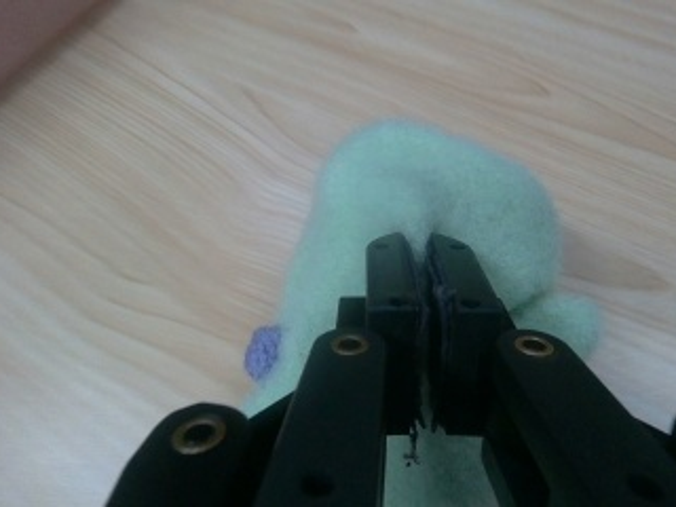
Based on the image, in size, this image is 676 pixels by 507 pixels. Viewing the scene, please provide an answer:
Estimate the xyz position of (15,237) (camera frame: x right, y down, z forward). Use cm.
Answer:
(-13.3, -0.7, 19.9)

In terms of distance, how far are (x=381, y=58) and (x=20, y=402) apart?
0.653ft

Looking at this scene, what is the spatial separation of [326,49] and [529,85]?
9.6 centimetres

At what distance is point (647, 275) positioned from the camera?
147 mm

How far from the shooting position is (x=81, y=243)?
0.630 feet

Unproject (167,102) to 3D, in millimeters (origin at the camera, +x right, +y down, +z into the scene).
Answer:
(-80, -71, 222)

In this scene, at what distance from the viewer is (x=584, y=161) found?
0.561 feet

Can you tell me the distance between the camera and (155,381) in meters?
0.16

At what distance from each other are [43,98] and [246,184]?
0.419ft

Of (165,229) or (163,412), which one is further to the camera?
(165,229)

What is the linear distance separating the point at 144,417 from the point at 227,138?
0.384ft

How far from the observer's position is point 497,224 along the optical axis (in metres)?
0.13

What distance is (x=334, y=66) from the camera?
21.6cm

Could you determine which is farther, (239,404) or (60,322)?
(60,322)

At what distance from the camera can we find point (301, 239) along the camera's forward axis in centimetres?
17.6

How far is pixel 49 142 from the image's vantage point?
0.728 feet

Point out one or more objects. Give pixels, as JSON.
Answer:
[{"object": "green mitten", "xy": [427, 201]}]
